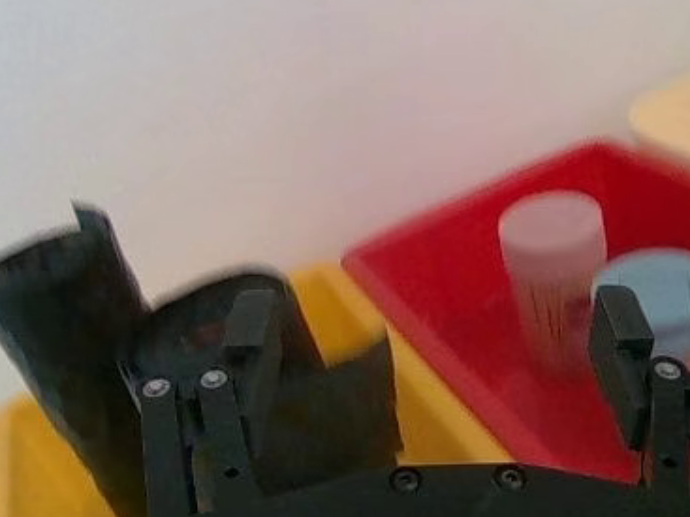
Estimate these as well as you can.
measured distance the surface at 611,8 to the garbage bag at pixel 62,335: 413 millimetres
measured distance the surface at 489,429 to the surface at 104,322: 139 millimetres
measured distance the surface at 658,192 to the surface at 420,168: 158 millimetres
